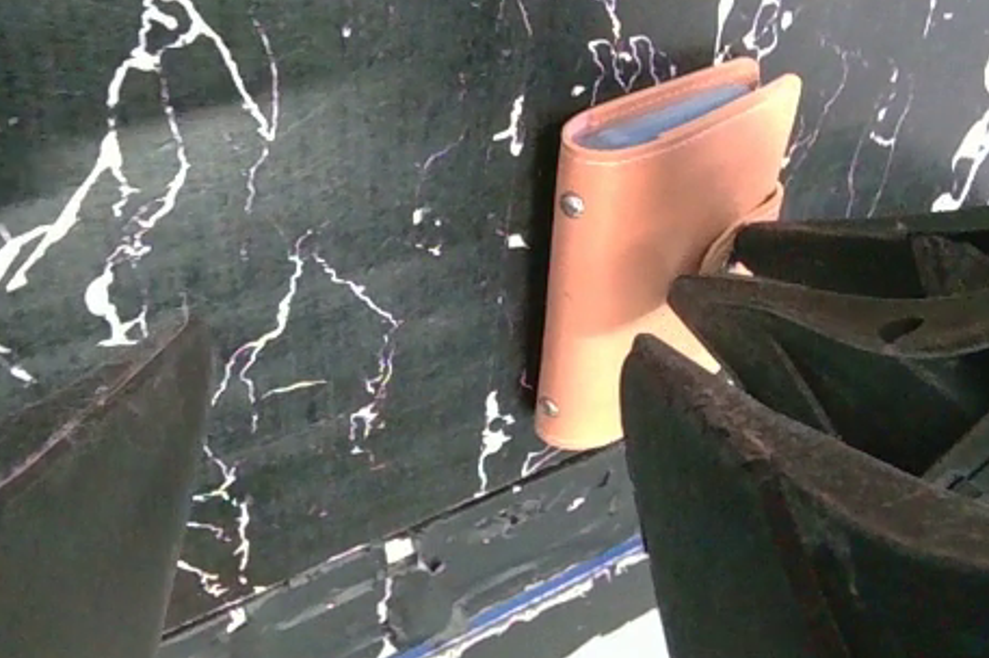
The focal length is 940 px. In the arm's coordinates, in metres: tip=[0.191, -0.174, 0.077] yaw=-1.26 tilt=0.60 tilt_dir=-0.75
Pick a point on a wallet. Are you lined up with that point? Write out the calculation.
Wallet: at (658, 243)
Where the gripper would land if lowered straight down: (255, 159)
Gap right in the picture ≈ 0.099 m
Gap up in the picture ≈ -0.044 m
Picture right, in the arm's axes = (cos(yaw), sin(yaw)) = (cos(-1.26), sin(-1.26)) = (0.306, -0.952)
Picture up, in the arm's axes = (-sin(yaw), cos(yaw)) = (0.952, 0.306)
Move = gap right × picture right + gap up × picture up = 0.099 × (0.306, -0.952) + (-0.044) × (0.952, 0.306) = (-0.012, -0.108) m
Target = tip + move = (0.191, -0.174) + (-0.012, -0.108) = (0.179, -0.282) m
Length of the move = √((-0.012)² + (-0.108)²) = 0.109 m
Lined up (within 0.02 m)? 0.109 ≥ 0.02, so no
